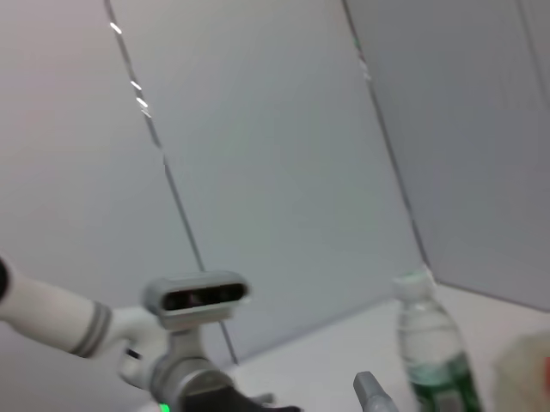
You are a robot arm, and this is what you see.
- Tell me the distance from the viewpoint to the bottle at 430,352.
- about 18.5 inches
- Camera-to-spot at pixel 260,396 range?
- about 29.7 inches
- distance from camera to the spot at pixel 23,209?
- about 32.0 inches
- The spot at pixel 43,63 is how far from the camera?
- about 32.3 inches
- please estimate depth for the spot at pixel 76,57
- about 32.8 inches
